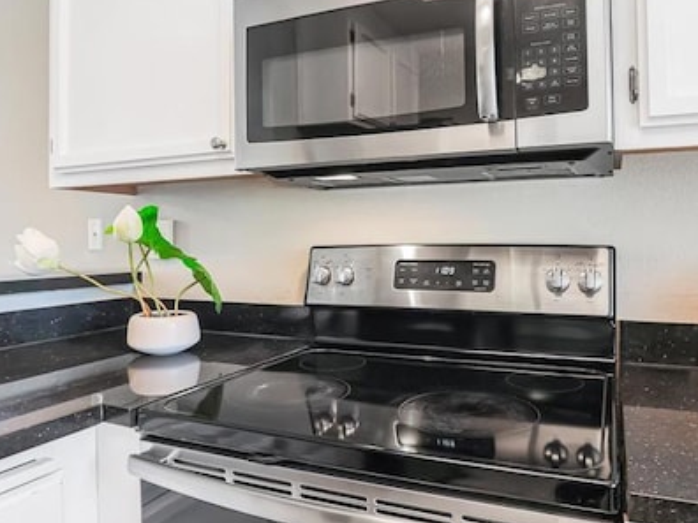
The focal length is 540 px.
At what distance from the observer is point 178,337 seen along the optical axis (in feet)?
4.53

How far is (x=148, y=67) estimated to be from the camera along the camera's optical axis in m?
1.37

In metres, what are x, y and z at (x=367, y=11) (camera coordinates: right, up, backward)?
(0.04, 0.49, -1.03)

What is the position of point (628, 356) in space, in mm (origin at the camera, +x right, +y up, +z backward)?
(625, -212, -1157)

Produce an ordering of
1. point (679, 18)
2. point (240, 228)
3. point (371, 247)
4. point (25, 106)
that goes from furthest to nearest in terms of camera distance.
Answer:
point (25, 106) > point (240, 228) > point (371, 247) > point (679, 18)

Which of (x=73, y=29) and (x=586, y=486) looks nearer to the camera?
(x=586, y=486)

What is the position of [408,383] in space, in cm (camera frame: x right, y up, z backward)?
(13, -25, -112)

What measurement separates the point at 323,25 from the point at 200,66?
365 mm

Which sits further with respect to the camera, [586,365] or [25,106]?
[25,106]

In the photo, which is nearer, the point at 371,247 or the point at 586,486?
the point at 586,486

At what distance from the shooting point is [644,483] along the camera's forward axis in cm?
61

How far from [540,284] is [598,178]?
0.28 m

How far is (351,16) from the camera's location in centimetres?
105

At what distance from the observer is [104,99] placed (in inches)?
56.9

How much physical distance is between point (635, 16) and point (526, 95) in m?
0.24

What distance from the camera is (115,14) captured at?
1419 mm

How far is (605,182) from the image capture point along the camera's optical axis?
46.2 inches

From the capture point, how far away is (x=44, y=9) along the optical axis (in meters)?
2.00

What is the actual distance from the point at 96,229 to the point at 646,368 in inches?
67.6

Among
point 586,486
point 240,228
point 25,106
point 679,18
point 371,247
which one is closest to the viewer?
point 586,486

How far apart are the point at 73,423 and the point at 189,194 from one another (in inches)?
35.6

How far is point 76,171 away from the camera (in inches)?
60.0

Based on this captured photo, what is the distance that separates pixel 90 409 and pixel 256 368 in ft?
1.17
